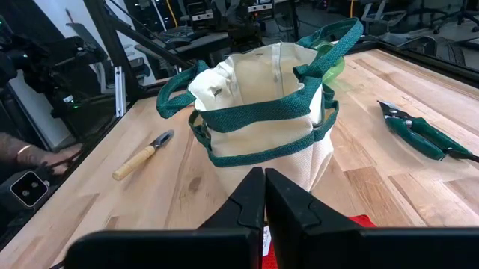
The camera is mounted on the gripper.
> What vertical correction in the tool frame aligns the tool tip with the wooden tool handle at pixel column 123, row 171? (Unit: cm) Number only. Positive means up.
-13.1
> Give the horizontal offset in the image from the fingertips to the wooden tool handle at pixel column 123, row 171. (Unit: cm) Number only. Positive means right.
-19.9
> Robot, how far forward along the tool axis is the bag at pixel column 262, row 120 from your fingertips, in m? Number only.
0.091
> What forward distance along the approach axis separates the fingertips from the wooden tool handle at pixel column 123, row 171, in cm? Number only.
23.8
